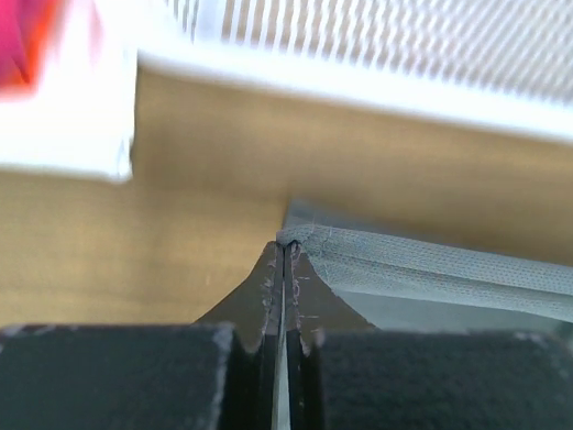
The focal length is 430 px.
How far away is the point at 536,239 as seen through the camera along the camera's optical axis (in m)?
0.29

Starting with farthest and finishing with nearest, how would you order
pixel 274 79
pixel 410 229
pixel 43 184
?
pixel 410 229 → pixel 43 184 → pixel 274 79

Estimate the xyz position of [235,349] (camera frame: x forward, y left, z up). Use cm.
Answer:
(3.9, 0.5, -1.2)

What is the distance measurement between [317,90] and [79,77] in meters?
0.12

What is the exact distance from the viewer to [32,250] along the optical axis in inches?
9.62

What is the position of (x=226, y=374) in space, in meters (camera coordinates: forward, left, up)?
(0.035, 0.005, -0.013)

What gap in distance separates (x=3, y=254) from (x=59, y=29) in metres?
0.13

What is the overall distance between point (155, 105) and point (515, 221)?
0.25 metres

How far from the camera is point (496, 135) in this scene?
0.954ft

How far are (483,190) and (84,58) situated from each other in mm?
251

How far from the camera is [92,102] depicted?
0.661 feet

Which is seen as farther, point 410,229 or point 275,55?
point 410,229

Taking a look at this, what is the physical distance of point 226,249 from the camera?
260 millimetres

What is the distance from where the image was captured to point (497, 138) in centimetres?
29.1

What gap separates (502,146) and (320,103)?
0.13m

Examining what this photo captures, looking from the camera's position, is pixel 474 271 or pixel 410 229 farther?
pixel 410 229

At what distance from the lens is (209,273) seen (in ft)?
0.85

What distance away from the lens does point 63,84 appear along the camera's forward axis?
7.81 inches

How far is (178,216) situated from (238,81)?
91mm

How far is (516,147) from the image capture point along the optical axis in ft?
0.96

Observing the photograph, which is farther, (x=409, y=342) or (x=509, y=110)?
(x=509, y=110)

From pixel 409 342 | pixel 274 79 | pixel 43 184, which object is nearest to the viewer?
pixel 409 342

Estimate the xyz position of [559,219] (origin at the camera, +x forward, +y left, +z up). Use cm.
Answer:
(29.4, -18.9, -0.3)
